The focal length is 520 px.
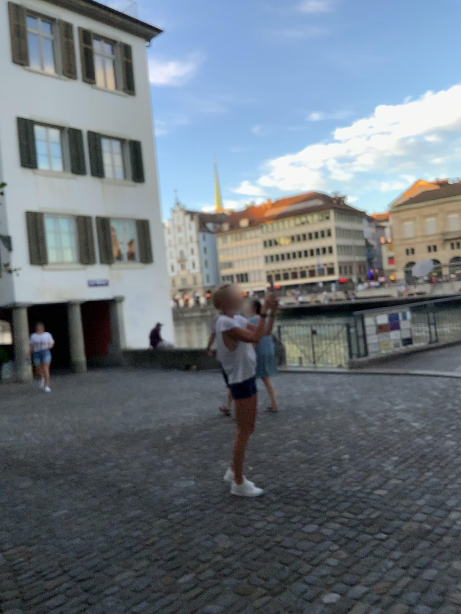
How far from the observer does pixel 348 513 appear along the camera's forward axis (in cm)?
348

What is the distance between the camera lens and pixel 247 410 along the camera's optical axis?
12.9 ft

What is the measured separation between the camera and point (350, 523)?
3.34 meters

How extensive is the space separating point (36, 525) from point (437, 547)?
277 centimetres

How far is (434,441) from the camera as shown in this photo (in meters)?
4.98

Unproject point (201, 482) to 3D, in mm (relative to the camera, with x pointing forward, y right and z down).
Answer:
(4297, -230, 1508)

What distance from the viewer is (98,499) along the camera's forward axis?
4.21 meters

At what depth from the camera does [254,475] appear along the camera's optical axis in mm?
4309

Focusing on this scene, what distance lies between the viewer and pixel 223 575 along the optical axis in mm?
2838

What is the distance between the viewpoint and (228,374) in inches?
156

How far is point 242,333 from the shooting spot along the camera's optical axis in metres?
3.84

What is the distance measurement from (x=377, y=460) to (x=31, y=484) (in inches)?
124

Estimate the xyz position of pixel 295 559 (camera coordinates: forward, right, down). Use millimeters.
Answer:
(2945, 374, 1470)

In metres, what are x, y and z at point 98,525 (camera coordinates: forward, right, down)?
(3.69, -0.93, 1.60)
